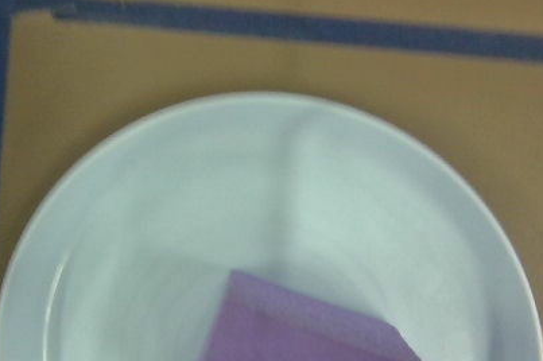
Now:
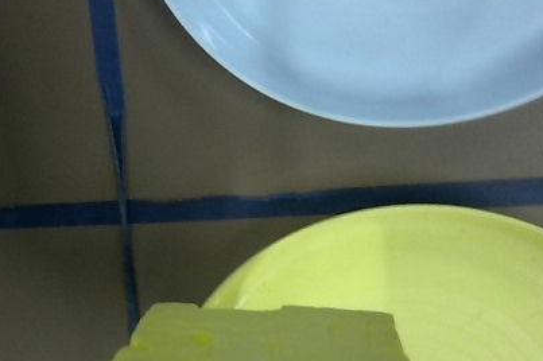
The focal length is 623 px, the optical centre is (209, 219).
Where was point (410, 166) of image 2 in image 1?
out of view
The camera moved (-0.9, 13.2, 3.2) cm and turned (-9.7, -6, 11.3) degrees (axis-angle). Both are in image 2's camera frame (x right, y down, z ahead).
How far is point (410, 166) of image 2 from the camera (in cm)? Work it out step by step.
Same point in image 1: out of view, so can't triangulate
Depth by eye ≈ 23.1 cm
